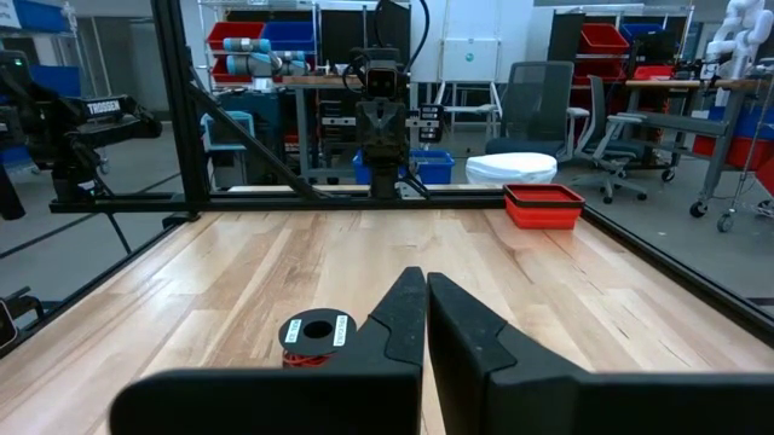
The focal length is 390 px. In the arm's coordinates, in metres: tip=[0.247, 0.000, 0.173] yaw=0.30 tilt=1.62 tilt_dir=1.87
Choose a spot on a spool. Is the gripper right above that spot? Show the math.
Spool: pixel (318, 331)
Spot straight below the gripper: below the image
Gap right in the image ~ -0.076 m
Gap up in the image ~ 0.205 m
Image right, in the arm's axes = (cos(yaw), sin(yaw)) = (cos(0.30), sin(0.30)) = (0.955, 0.296)
Image up, in the arm's axes = (-sin(yaw), cos(yaw)) = (-0.296, 0.955)
Move = gap right * image right + gap up * image up = -0.076 * (0.955, 0.296) + 0.205 * (-0.296, 0.955) = (-0.133, 0.173) m
Goal = tip + move = (0.247, 0.000) + (-0.133, 0.173) = (0.114, 0.173) m
Distance to move = sqrt((-0.133)**2 + 0.173**2) = 0.218 m
Lined up (within 0.02 m)? 0.218 >= 0.02, so no
